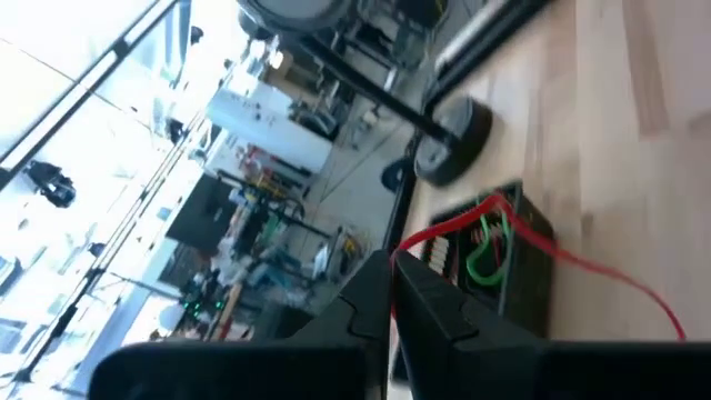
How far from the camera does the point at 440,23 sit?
12.380 feet

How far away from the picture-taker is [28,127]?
2.434 m

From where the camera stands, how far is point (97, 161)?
355.0 centimetres

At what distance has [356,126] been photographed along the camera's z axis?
5036mm

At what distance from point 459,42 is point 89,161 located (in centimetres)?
400.0

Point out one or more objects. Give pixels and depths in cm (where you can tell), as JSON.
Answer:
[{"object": "red rubber band", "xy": [498, 201]}, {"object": "black slotted bin", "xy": [522, 267], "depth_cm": 23.9}]

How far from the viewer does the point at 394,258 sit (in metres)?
0.099

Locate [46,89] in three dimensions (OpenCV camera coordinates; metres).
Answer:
(-2.172, -0.792, 2.474)

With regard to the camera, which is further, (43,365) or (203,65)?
(203,65)

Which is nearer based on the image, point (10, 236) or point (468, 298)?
point (468, 298)

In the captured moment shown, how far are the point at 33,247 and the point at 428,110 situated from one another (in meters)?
4.061

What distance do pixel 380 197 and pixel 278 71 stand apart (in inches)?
106.83

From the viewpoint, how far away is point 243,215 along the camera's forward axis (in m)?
3.177

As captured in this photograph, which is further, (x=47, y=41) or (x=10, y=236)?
(x=10, y=236)

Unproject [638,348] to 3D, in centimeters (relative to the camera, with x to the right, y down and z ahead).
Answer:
(2.7, 1.4, 3.5)

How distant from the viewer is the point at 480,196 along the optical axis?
29.2 cm

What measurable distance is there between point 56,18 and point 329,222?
2913 mm

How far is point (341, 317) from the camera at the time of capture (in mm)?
65
